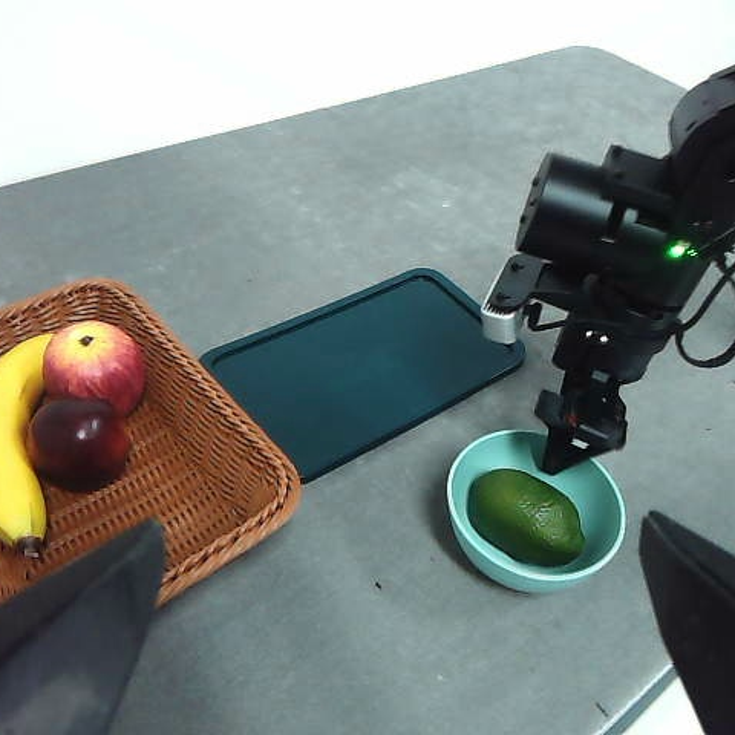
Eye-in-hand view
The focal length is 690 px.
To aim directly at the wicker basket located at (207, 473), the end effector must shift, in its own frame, down.
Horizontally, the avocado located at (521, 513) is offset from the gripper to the right.
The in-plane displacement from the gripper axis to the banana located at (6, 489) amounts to 256 mm left and 158 mm down.
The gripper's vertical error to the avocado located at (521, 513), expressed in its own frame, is 187 mm down.
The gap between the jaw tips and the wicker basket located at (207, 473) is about 418 mm.
